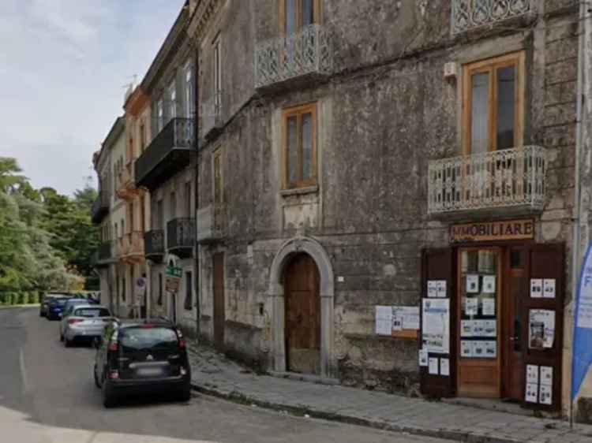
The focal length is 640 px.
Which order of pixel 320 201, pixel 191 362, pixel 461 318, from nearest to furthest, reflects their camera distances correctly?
1. pixel 461 318
2. pixel 320 201
3. pixel 191 362

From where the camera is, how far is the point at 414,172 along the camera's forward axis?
1181 cm

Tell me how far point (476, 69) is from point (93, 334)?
57.5 ft

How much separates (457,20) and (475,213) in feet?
10.9

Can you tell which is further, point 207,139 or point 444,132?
point 207,139

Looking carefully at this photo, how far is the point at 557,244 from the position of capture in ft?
31.8

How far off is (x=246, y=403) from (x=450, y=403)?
368cm

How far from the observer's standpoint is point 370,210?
1255 cm

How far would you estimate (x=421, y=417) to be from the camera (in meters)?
9.97

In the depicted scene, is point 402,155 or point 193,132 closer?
point 402,155

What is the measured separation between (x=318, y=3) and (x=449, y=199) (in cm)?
554

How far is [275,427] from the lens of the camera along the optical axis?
984cm

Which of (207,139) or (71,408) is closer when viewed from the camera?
(71,408)

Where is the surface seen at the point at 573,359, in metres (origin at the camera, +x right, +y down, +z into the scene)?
(3.95, 1.96, 9.09)

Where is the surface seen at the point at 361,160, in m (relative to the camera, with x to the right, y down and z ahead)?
(1.32, -1.22, 12.75)

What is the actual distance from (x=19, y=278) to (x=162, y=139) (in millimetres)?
43219

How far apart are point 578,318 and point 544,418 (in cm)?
175

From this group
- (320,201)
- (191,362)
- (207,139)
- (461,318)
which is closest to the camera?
(461,318)

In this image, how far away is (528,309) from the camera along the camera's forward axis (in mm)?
10016

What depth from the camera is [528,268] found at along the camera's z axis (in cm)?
1008

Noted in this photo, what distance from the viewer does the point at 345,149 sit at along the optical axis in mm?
13094

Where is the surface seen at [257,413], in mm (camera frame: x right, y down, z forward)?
(-659, 3308, 10984)

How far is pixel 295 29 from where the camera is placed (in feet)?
46.6
